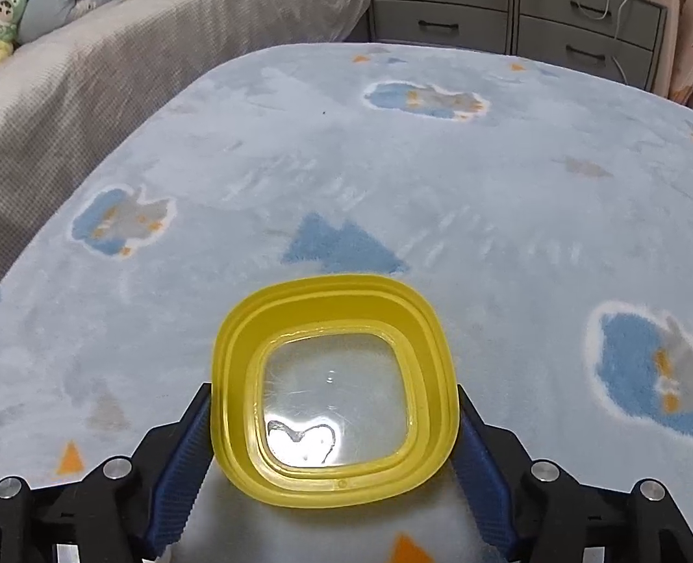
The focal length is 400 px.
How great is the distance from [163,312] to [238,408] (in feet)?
0.231

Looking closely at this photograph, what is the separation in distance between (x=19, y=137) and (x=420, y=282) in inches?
19.85

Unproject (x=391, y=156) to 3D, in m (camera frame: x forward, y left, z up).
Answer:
(0.212, -0.025, 0.069)

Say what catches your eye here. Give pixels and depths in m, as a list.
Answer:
- yellow plastic lid (334, 389): 0.134 m

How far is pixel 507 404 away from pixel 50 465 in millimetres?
181

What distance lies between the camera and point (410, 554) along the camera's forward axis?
97 millimetres

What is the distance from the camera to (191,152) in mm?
242

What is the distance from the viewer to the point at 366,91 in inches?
10.48

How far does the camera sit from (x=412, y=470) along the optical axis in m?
0.100

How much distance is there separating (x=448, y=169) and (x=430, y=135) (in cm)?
3.6

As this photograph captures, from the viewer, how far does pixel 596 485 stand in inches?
3.93

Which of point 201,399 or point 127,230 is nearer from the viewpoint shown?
point 201,399

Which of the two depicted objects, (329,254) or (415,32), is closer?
(329,254)

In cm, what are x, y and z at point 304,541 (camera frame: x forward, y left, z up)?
(10.2, 1.2, -7.9)

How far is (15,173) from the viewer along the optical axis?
355mm

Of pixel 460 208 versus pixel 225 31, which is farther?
pixel 225 31

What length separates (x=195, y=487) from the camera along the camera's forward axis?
89 mm

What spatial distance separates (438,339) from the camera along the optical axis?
11.7 cm
